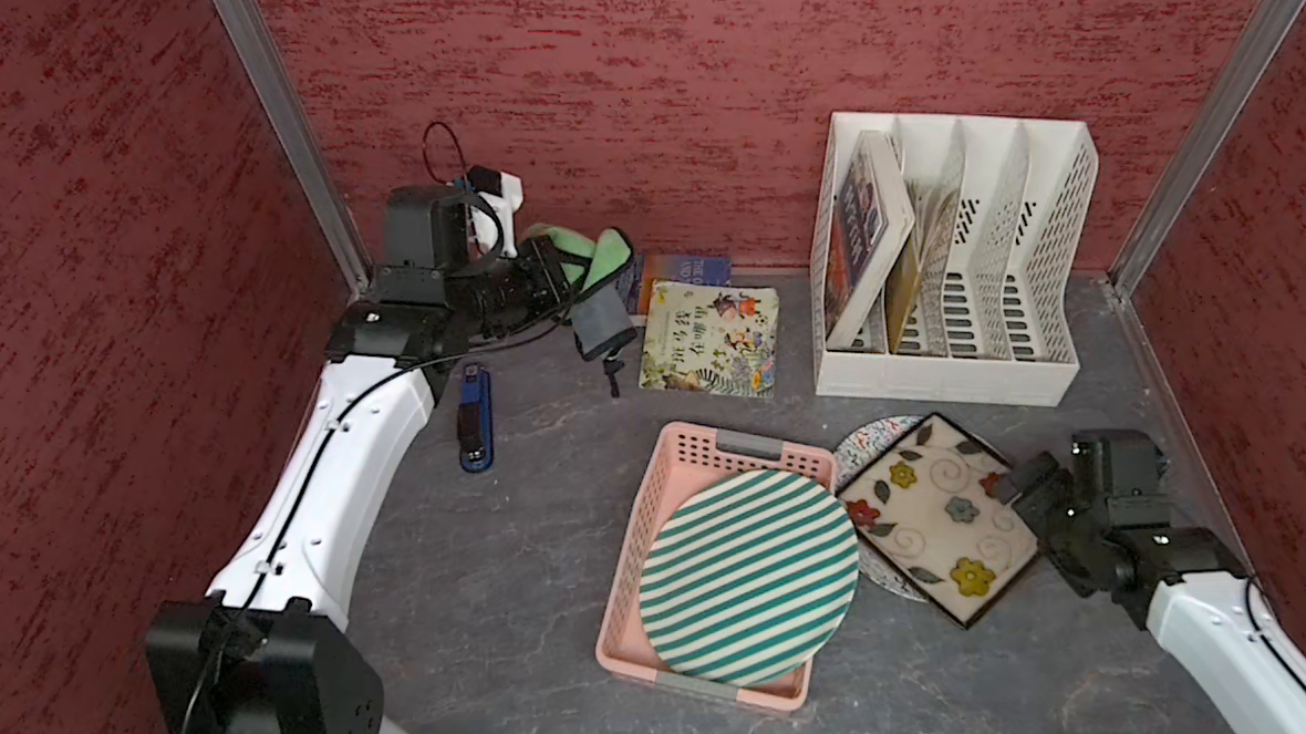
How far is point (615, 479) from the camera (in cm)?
100.8
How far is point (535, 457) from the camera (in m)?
1.027
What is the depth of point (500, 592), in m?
0.913
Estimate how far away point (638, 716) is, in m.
0.828
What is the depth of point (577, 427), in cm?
105.7
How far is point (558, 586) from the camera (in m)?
0.919
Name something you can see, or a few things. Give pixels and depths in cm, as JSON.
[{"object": "yellow cover comic book", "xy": [921, 264], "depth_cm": 92.0}, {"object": "floral cover book", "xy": [702, 338], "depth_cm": 112.9}, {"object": "white spined book", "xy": [874, 220], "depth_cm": 95.5}, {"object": "white file organiser", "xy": [950, 258], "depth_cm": 105.3}]
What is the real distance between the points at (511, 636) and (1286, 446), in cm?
91.0
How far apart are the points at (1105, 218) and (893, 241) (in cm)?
42.8
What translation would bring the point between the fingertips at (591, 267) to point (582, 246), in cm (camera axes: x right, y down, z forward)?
-0.8, -2.0, -0.7
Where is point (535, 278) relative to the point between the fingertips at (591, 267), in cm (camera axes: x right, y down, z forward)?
-3.5, 1.9, -9.4
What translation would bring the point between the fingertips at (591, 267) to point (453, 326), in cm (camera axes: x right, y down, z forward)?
-7.3, 6.3, -20.1
